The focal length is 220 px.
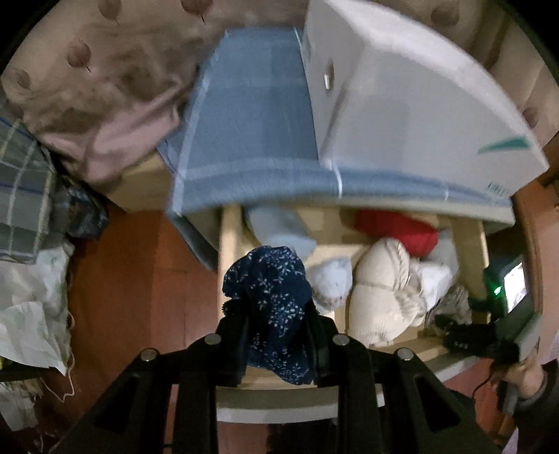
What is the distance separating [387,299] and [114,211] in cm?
85.9

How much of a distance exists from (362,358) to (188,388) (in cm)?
6.1

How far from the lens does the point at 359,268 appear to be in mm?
256

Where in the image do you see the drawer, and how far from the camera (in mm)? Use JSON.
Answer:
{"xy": [227, 244], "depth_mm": 216}

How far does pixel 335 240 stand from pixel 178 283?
0.485 metres

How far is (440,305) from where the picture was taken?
8.89 inches

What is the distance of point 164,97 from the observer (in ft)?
1.227

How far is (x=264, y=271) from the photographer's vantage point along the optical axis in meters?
0.107

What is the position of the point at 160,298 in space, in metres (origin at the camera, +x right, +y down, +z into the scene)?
(-0.350, 0.177, 0.564)

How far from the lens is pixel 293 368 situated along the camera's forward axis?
0.096 meters

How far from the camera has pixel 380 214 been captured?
10.92 inches

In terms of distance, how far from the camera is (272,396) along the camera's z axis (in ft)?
0.528

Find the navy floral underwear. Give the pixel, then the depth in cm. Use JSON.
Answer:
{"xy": [273, 290], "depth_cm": 10.1}

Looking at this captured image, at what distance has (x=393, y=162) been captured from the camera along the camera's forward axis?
0.158 metres

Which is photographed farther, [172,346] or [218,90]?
[172,346]

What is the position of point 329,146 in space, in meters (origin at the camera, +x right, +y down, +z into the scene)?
(0.040, -0.071, 0.149)

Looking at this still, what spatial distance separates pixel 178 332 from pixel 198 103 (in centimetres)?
58.7

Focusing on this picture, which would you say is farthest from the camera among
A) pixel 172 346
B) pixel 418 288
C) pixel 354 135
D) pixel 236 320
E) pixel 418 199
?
pixel 172 346

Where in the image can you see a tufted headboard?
(105,63)

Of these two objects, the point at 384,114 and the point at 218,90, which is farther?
the point at 218,90
